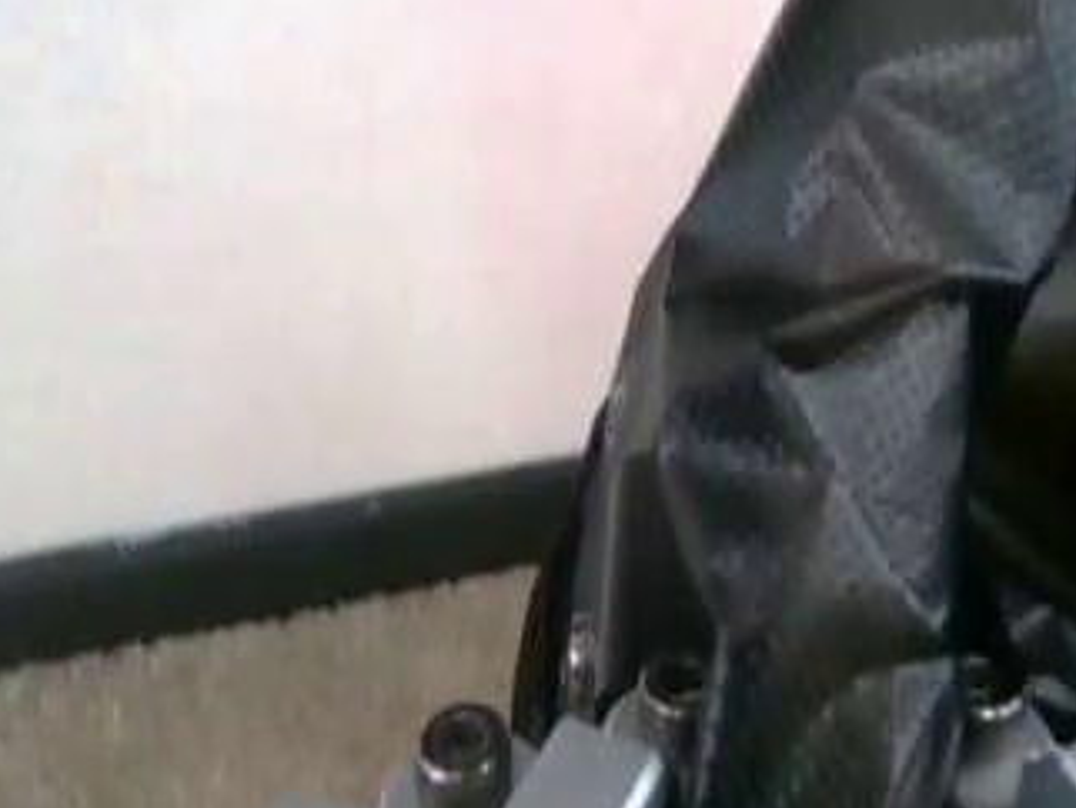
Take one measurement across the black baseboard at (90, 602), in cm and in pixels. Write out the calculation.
True size ≈ 4.5 cm
Opposite edges: (78, 547), (100, 649)
Apparent size = √((100 - 78)² + (649 - 547)²) = 104 px
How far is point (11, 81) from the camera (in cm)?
33.1
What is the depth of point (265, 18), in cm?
35.0
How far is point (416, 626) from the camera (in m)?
0.530
